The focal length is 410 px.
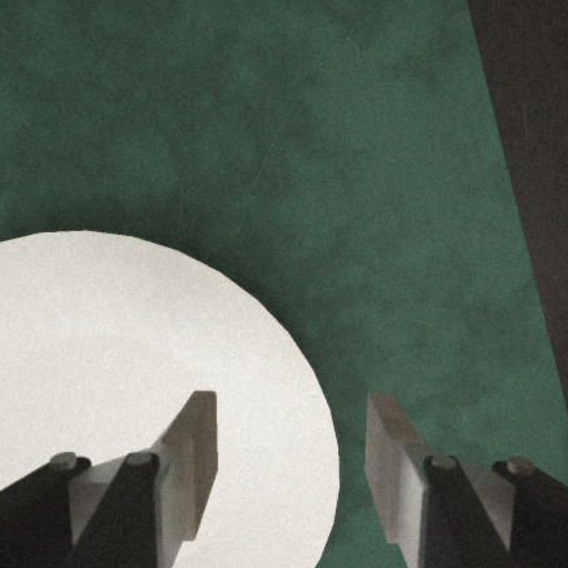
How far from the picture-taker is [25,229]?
0.654 ft

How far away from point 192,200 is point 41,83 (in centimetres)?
8.4

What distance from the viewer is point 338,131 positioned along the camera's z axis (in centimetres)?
18.8

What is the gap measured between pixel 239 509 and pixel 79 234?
157 mm

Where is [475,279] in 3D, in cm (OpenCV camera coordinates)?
(9.2, -0.2, 19.3)

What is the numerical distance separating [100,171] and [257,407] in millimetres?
134

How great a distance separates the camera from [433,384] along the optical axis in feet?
0.658

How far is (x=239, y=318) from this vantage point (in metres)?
0.185

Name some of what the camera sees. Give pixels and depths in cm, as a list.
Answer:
- plate (110, 389): 20.4 cm

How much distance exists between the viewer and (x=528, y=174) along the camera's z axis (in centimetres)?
18.7

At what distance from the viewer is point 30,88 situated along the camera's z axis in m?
0.191

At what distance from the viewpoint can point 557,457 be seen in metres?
0.203

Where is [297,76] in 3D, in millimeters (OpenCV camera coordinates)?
(6, -91, 186)

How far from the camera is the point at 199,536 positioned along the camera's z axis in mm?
213
